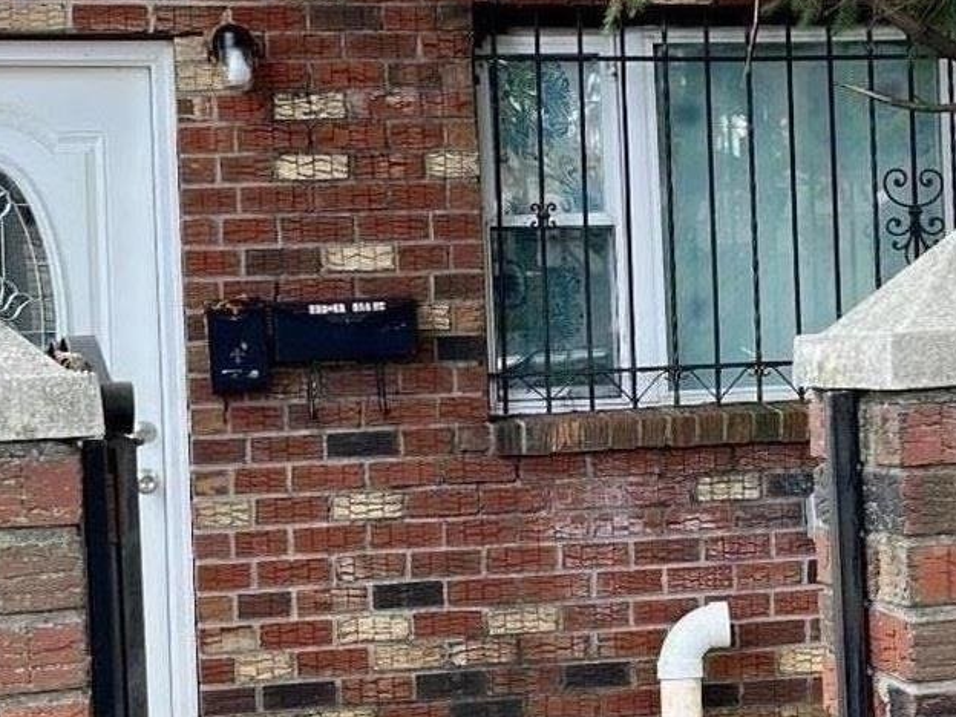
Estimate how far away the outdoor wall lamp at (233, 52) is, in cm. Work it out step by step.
Edges: (233, 21), (233, 91)
True span ≈ 20.2 cm
Span in pixels = 91 − 21 = 70 px
Focal length ≈ 1910 px
Depth = focal length × true span / span in pixels = 1910 × 20.2 / 70 = 551.2 cm
